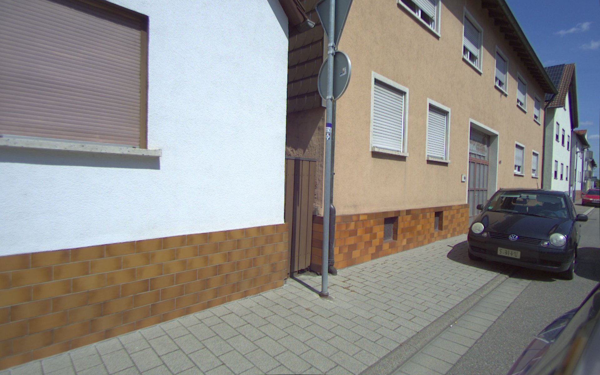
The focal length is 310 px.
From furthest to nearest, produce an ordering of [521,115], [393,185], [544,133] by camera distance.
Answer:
[544,133]
[521,115]
[393,185]

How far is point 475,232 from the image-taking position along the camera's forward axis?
5.76m

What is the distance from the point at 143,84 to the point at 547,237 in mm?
6132

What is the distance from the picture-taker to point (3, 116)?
229cm

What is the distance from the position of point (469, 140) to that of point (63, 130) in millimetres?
10621

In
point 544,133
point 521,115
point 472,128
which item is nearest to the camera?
point 472,128

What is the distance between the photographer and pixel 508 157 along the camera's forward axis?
12.6 m

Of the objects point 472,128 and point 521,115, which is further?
point 521,115

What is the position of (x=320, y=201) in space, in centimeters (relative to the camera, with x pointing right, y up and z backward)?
(38, -26, -488)

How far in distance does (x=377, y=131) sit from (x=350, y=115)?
0.93 metres

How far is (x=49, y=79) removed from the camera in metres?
2.46

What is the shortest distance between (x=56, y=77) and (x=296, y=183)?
2929mm

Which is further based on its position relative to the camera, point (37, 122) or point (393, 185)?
point (393, 185)

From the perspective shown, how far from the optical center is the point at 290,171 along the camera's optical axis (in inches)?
175

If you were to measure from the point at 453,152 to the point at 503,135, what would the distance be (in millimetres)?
5182

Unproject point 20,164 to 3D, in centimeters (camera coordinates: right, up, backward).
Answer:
(-206, 14, -232)

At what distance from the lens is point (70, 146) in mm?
2454

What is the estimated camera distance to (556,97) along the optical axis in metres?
21.6

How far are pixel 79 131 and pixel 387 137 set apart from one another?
16.7 feet

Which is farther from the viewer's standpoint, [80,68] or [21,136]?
[80,68]

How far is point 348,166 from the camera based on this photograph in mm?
5264

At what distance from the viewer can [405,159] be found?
21.7ft

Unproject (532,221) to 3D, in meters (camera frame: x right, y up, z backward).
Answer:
(4.07, -0.63, -5.35)
